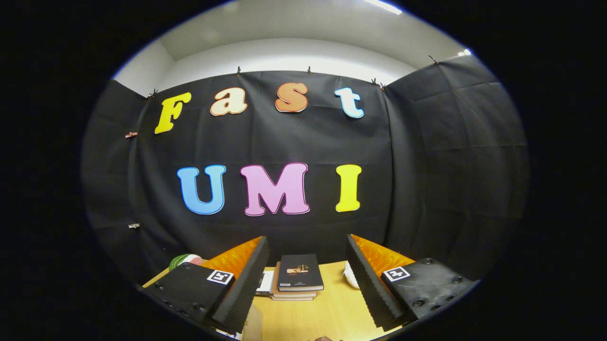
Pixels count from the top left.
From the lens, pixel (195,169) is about 0.725 m away.
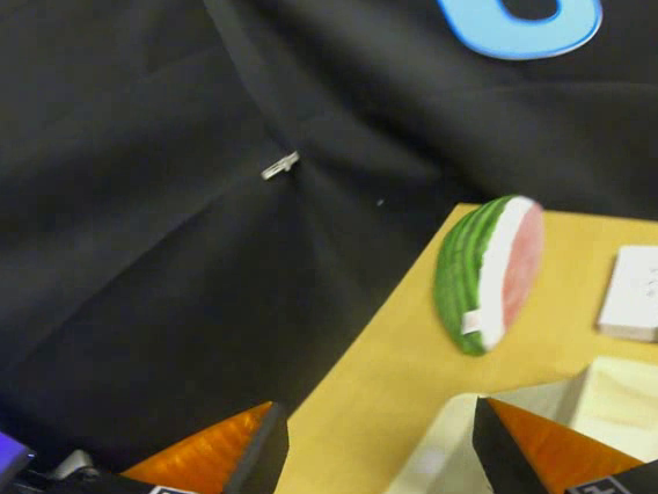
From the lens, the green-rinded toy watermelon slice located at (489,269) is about 0.482 m away.
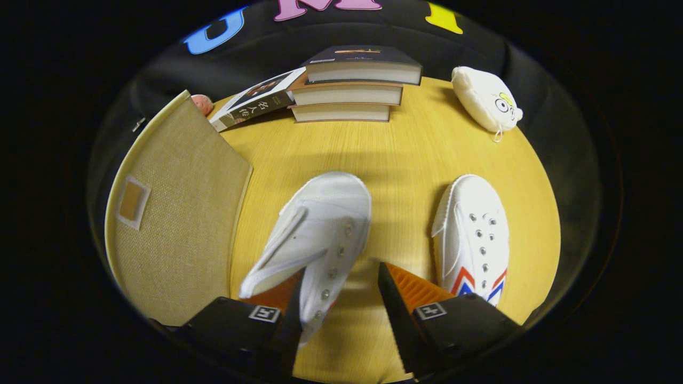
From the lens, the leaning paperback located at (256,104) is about 0.242 m away.
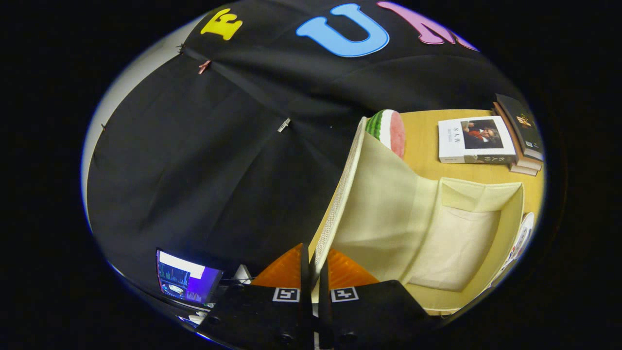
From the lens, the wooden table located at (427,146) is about 0.439 m away.
